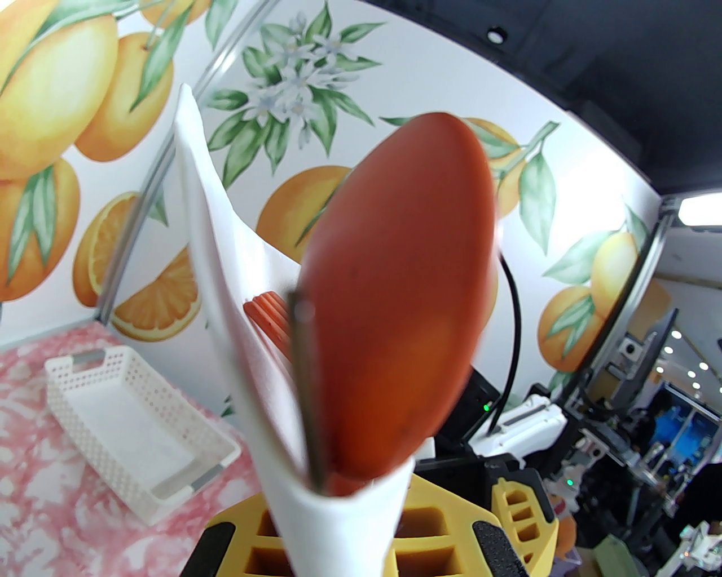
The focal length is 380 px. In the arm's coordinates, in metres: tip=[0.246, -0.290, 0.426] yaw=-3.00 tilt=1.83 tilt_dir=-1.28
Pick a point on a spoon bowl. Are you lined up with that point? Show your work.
Spoon bowl: pixel (395, 293)
Going straight down, the gripper lands: below the picture
Gap right in the picture ≈ -0.013 m
Gap up in the picture ≈ -0.013 m (as if seen from straight overhead; perspective puts the point's pixel above the landing spot)
Picture right, in the arm's axes = (cos(yaw), sin(yaw)) = (cos(-3.00), sin(-3.00)) = (-0.990, -0.141)
Picture up, in the arm's axes = (-sin(yaw), cos(yaw)) = (0.141, -0.990)
Move = gap right · picture right + gap up · picture up = -0.013 · (-0.990, -0.141) + (-0.013) · (0.141, -0.990) = (0.011, 0.015) m
New position = tip + move = (0.246, -0.290) + (0.011, 0.015) = (0.257, -0.275) m
Distance to move = √(0.011² + 0.015²) = 0.019 m
Lined up (within 0.02 m)? 0.019 < 0.02, so yes
